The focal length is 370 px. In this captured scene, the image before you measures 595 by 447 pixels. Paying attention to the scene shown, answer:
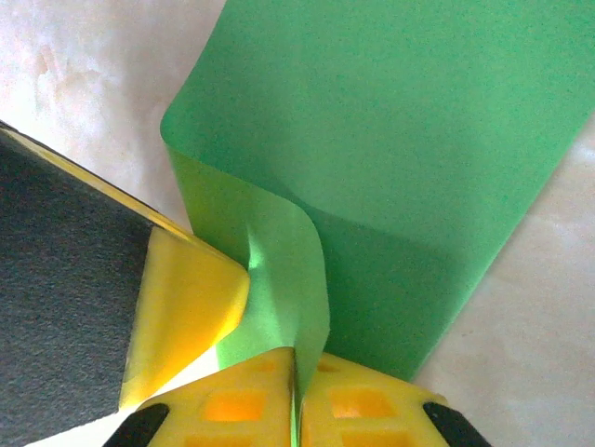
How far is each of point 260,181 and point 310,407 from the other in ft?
0.20

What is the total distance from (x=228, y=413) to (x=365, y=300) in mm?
39

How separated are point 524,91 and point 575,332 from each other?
4.6 centimetres

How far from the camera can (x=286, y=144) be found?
0.322ft

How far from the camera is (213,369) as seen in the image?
0.11 metres

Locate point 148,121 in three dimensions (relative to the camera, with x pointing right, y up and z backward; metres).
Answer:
(-0.052, 0.037, -0.128)

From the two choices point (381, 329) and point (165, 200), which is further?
point (165, 200)

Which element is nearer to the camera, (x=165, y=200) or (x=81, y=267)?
(x=81, y=267)

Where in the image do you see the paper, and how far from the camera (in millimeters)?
[409, 129], 82 millimeters

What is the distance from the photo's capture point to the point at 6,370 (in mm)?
58

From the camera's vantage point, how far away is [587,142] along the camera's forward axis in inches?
2.57

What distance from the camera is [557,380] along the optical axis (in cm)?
6.7

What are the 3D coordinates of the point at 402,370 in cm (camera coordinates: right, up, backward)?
(2.4, -3.2, -8.2)

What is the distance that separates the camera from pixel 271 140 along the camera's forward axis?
0.10 m

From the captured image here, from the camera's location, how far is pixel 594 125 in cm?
6.5

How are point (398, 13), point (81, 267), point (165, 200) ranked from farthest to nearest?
point (165, 200), point (398, 13), point (81, 267)

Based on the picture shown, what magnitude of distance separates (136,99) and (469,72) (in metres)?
0.11

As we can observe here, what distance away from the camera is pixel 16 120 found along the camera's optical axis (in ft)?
0.59
